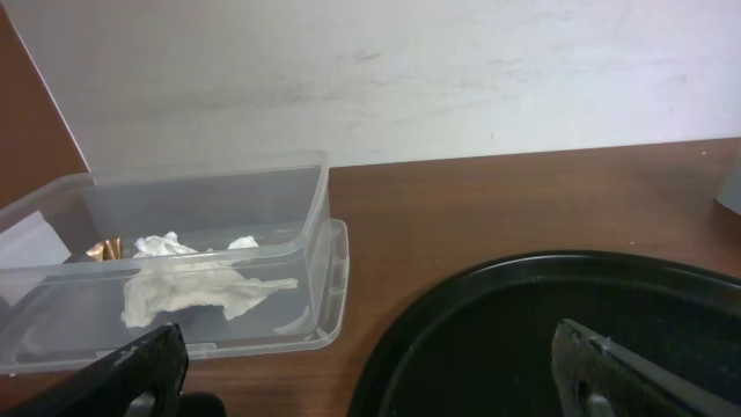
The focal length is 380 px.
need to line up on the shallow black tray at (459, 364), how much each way Right 64mm; down 152mm
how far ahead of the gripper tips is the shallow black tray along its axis 127mm
